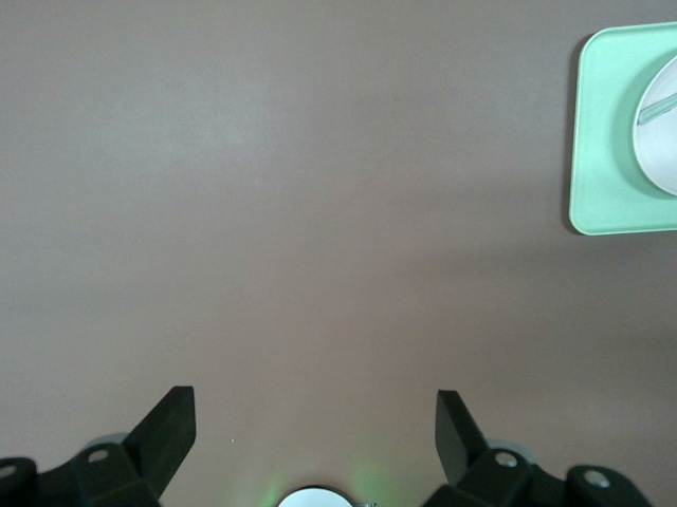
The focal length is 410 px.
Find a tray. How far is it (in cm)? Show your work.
Position in the image: (615, 200)
Edges: (623, 27), (623, 232)
Size in pixels = 232 - 27 = 205 px
True size: about 26.7 cm
Distance = focal length * true size / size in pixels = 410 * 26.7 / 205 = 53.4 cm
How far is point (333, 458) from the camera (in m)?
0.689
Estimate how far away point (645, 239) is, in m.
0.584
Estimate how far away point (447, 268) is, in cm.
60.2
